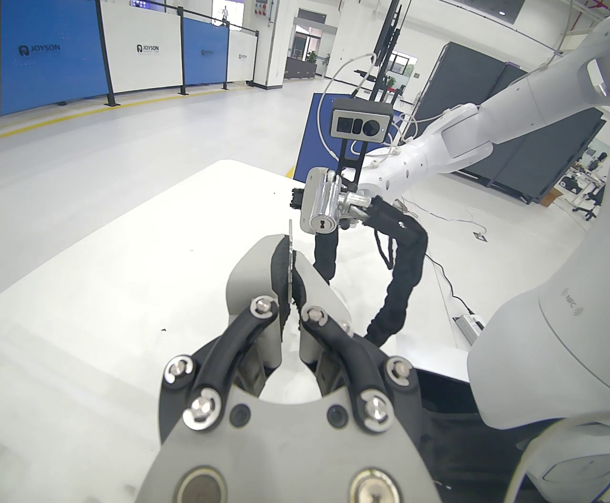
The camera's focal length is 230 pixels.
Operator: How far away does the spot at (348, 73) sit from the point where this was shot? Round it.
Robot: ~547cm
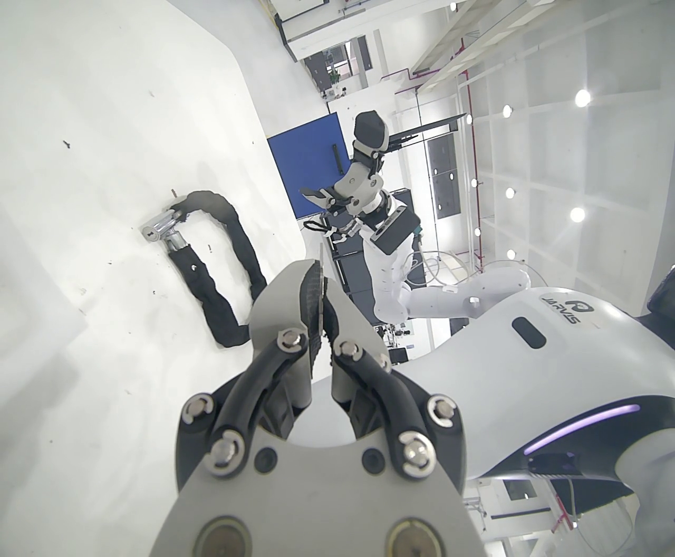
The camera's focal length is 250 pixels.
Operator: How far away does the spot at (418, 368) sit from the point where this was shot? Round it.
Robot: ~46cm
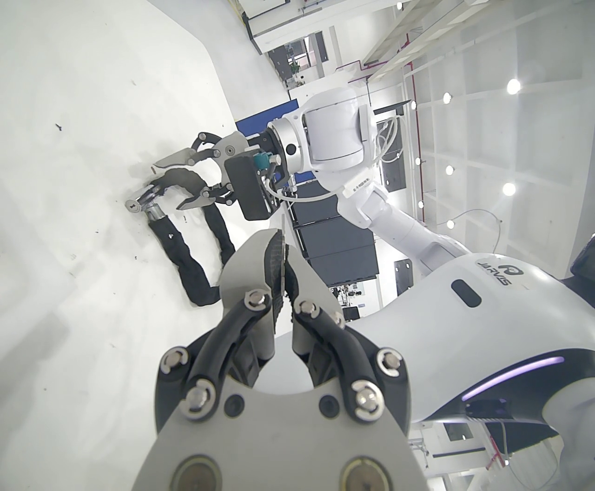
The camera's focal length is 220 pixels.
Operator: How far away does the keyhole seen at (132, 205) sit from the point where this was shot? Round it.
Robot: ~25cm
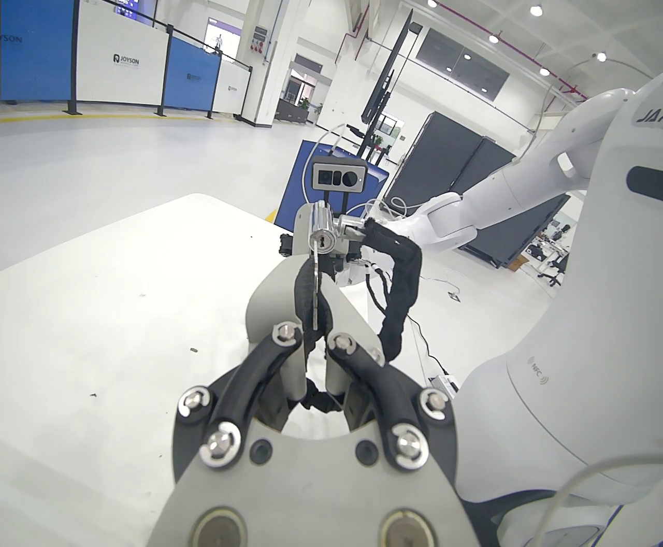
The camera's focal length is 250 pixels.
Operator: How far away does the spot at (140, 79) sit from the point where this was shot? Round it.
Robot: ~307cm
